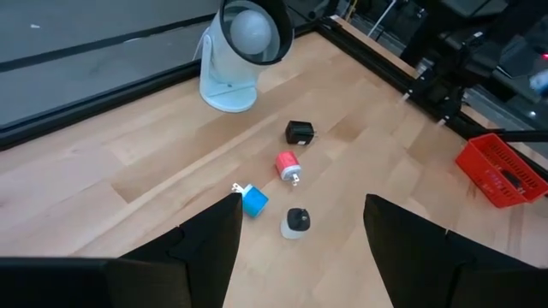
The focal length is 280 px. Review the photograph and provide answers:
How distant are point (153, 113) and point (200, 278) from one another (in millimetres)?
416

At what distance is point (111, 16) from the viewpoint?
6.311 ft

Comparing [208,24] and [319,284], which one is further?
[208,24]

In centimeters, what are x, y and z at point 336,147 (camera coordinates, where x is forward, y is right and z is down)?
(52.1, 11.2, -1.7)

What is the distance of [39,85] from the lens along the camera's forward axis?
1.407 meters

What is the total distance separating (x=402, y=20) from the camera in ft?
10.652

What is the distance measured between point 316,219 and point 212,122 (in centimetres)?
22.7

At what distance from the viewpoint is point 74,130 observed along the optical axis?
14.61 inches

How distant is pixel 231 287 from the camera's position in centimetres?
31.8

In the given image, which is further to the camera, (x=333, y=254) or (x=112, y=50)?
(x=112, y=50)

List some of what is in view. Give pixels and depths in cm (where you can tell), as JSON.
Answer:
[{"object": "red basket", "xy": [502, 172]}, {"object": "black block", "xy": [300, 133], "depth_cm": 47.0}]

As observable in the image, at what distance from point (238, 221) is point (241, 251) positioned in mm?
269

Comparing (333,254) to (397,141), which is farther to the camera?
(397,141)

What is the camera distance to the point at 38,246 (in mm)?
282

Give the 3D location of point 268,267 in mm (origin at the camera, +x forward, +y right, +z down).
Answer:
(345, -10, 138)

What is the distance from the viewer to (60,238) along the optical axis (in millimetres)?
292

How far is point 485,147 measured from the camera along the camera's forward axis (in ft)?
2.102

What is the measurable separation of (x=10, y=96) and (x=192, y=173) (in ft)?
4.983
